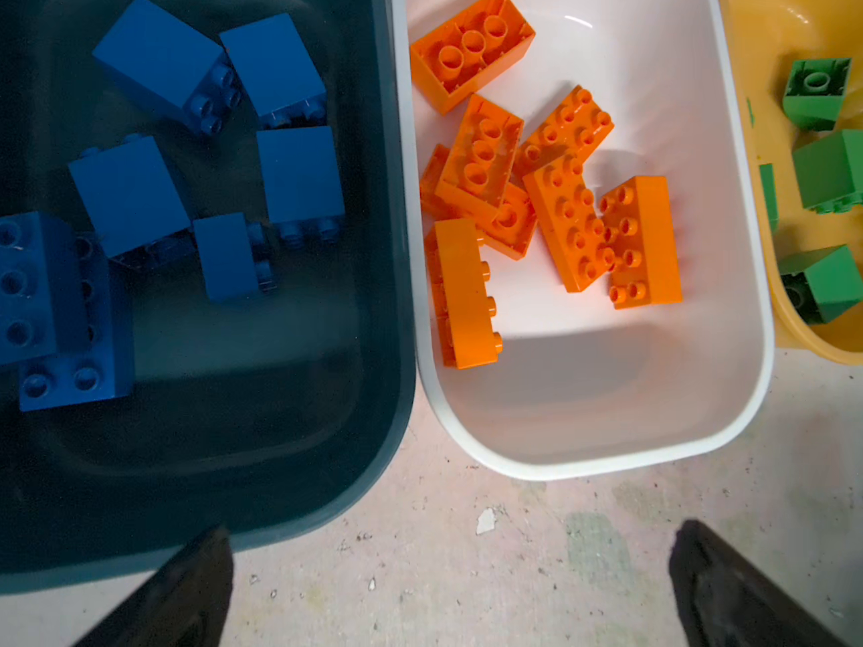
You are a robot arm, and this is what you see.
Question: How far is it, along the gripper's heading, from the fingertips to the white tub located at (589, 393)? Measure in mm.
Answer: 132 millimetres.

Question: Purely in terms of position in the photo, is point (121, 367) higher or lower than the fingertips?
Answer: Higher.

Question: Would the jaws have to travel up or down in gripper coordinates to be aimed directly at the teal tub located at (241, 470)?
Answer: Down.

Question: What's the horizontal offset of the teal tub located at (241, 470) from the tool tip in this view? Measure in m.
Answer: Left by 0.089 metres.

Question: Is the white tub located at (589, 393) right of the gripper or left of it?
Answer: Right.

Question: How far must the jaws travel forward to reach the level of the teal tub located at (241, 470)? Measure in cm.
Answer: 8.1 centimetres.

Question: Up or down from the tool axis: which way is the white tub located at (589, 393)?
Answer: Down.

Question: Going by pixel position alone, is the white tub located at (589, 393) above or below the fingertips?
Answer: Above.

